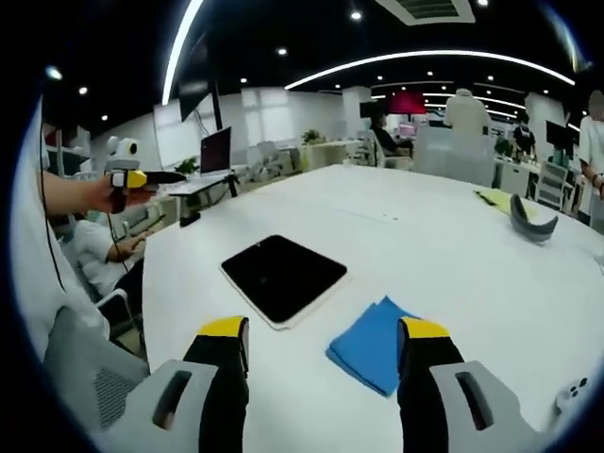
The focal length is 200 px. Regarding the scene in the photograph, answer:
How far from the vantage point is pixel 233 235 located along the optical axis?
0.522 metres

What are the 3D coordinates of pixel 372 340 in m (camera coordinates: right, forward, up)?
(0.066, 0.196, -0.124)

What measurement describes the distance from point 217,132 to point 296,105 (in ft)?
17.240

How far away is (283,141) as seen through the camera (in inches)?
200.94

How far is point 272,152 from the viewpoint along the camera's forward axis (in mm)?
4236

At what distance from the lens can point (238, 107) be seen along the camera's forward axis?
4115mm

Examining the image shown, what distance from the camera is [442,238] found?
0.375m

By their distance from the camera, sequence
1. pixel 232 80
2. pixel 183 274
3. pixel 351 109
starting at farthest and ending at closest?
pixel 351 109 → pixel 232 80 → pixel 183 274

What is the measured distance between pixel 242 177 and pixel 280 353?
15.318 ft

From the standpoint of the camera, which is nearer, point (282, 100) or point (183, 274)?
point (183, 274)

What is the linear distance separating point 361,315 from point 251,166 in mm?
4749

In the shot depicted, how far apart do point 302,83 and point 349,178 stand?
5.626m

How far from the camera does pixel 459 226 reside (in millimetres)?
403

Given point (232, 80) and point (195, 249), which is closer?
point (195, 249)

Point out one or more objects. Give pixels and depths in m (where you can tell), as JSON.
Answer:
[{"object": "cloth", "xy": [373, 344], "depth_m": 0.190}, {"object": "grey chair", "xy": [85, 377]}, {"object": "mirror", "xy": [282, 276]}, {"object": "table", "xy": [425, 245], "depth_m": 0.362}]

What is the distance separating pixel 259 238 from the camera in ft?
1.601

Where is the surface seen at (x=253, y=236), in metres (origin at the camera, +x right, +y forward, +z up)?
(-0.157, 0.500, -0.013)

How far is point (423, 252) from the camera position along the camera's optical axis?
1.136 ft
